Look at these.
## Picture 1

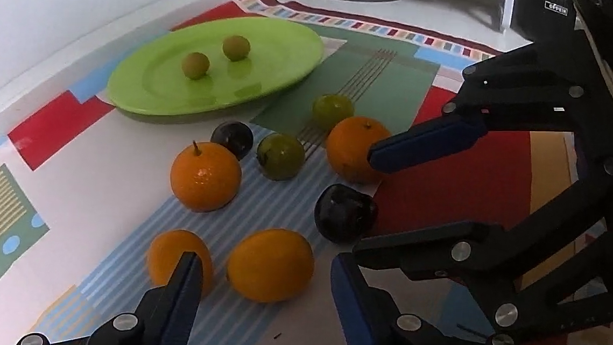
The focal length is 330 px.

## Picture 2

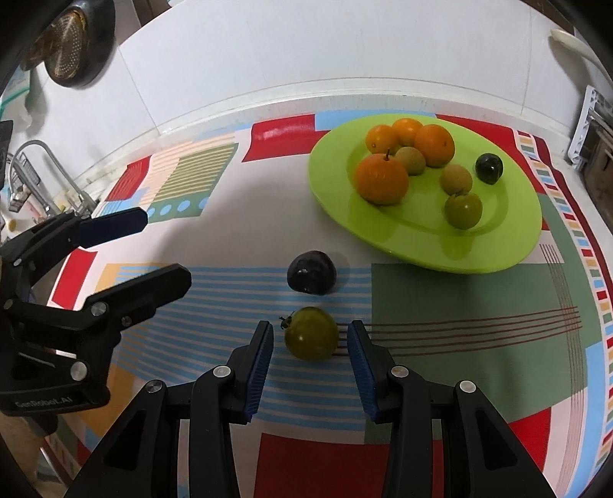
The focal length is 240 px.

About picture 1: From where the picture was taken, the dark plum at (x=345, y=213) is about 151 millimeters away.
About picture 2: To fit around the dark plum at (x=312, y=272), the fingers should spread 28 millimeters.
